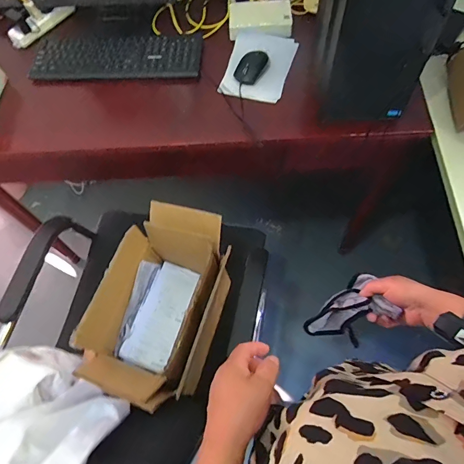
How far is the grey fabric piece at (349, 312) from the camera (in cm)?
61.3
